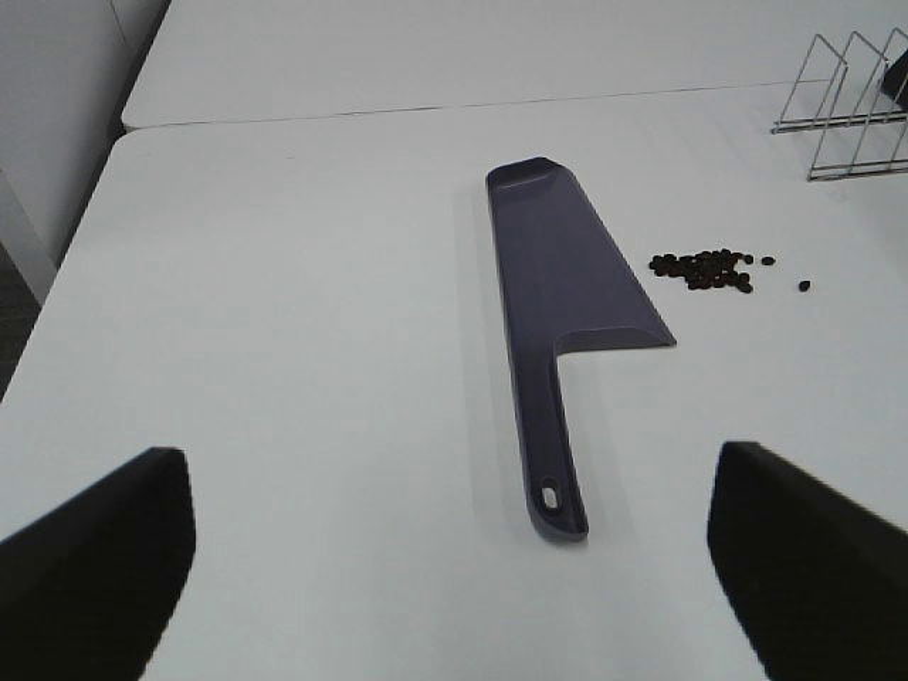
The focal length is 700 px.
Is the gripper going to be short of the dustpan located at (559, 268) even after moving 980 millimeters in the direction it points? Yes or no?
Answer:
no
How far apart sideways are the gripper tips and the dustpan located at (559, 268), and in what direction? (in mm) Digits only. Use signs: + is right.
Answer:
89
